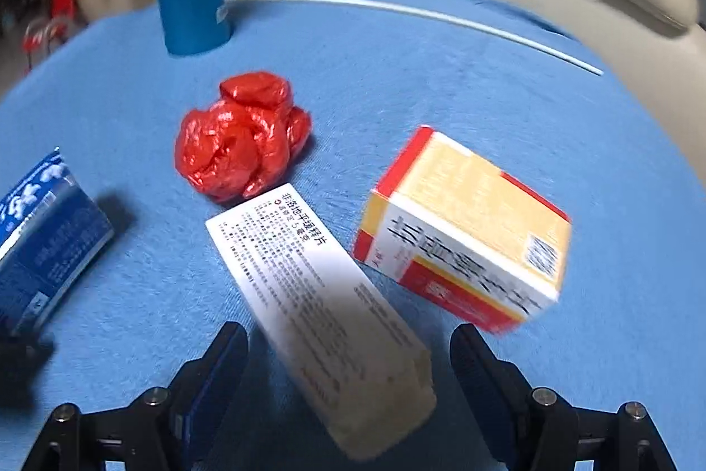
**I'm wondering whether the white box is less wide than 6.3 centimeters. Return a boolean.**
True

**depth from camera for the white box**
12.8 centimeters.

